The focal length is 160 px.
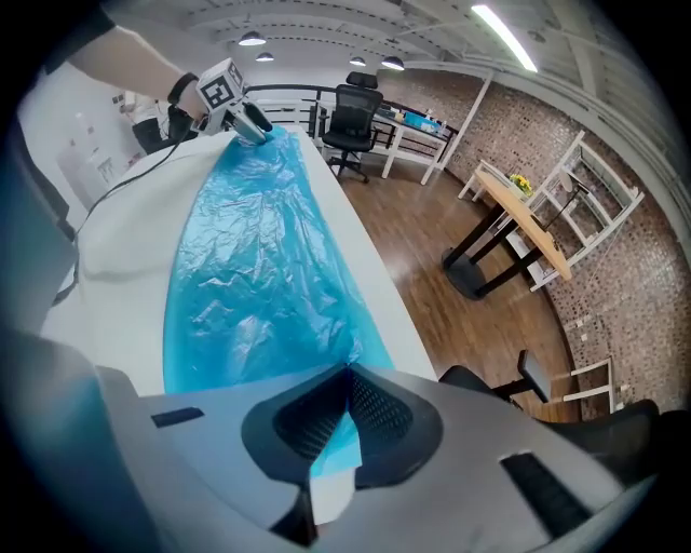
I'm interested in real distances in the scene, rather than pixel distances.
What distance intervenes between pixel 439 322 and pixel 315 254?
1160 mm

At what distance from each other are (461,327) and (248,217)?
137.5 cm

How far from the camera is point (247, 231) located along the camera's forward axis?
15.2cm

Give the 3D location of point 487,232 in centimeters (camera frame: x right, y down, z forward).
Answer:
(207.8, -70.6, 193.6)

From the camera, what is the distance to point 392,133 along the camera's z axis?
2.372 metres

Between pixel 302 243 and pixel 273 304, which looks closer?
pixel 273 304

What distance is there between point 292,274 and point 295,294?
1.9cm

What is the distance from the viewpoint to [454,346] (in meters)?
0.964

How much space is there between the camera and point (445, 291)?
1.189 metres

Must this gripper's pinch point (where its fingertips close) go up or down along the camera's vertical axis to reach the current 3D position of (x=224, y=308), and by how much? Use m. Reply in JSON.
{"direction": "up", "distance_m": 0.031}

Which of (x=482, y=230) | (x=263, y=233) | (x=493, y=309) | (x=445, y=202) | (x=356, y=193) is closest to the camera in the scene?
(x=263, y=233)

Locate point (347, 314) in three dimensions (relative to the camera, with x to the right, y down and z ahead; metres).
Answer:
(0.000, 0.027, 0.126)

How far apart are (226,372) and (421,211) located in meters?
2.094

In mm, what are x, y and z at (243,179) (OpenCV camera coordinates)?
(-159, -153, 200)

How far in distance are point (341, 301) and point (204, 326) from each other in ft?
0.363

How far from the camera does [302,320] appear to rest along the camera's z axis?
4.64 inches

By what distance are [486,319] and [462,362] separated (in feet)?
1.698

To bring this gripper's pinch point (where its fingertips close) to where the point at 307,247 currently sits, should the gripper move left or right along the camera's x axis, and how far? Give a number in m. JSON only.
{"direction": "left", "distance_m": 0.032}

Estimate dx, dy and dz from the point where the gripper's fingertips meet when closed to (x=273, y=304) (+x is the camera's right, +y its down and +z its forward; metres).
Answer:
(-0.051, -0.034, 0.014)

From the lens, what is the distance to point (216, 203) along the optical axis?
0.166 meters

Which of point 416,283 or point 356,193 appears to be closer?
point 416,283

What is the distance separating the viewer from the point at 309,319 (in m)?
0.119

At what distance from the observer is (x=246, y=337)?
0.340 feet

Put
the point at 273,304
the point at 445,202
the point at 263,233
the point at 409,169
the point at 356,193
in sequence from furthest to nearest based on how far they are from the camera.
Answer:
the point at 409,169
the point at 445,202
the point at 356,193
the point at 263,233
the point at 273,304

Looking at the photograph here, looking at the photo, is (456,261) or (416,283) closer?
(416,283)

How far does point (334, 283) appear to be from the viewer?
13.8 cm

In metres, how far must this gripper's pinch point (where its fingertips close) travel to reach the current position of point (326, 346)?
0.011
